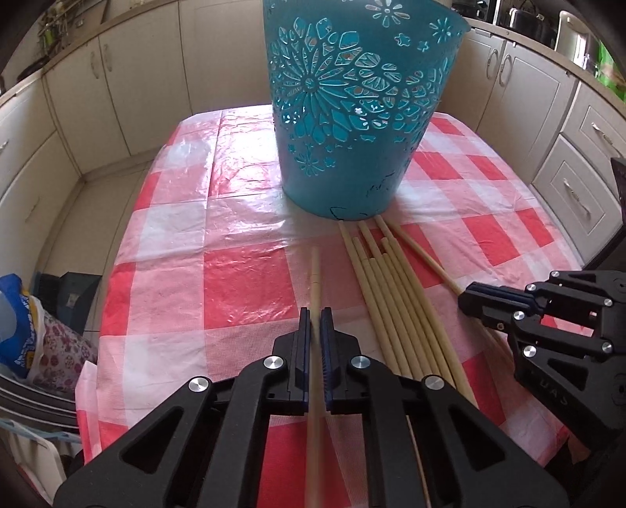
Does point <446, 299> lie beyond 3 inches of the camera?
Yes

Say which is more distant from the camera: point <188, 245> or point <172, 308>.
Point <188, 245>

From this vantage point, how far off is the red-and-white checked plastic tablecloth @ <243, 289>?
Around 5.5 inches

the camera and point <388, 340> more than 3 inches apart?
Yes

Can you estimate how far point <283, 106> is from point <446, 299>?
Around 6.4 inches

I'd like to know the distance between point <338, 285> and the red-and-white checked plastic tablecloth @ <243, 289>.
Around 2.3 inches

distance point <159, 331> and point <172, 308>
Around 0.7 inches

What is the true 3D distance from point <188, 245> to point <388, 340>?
Around 5.7 inches

